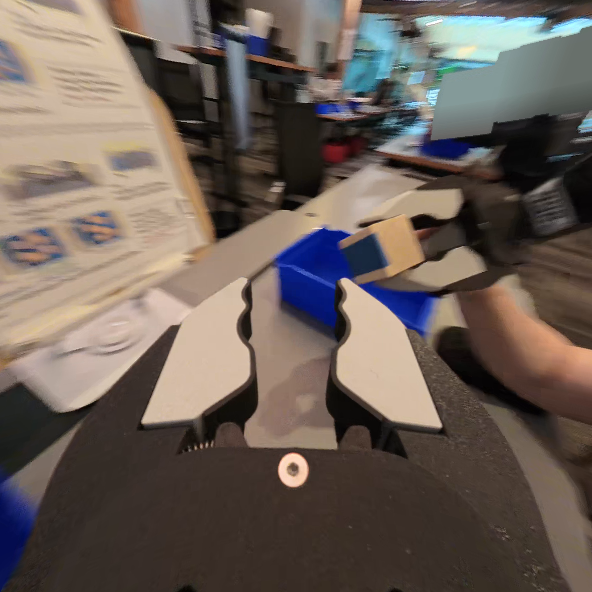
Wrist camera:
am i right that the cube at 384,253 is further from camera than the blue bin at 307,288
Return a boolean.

False

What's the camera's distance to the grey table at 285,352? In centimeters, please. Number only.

43

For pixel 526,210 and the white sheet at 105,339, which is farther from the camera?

white sheet at 105,339

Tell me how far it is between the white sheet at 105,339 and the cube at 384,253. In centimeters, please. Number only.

44

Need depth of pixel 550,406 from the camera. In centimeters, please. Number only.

35

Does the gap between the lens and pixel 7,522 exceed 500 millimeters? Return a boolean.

False

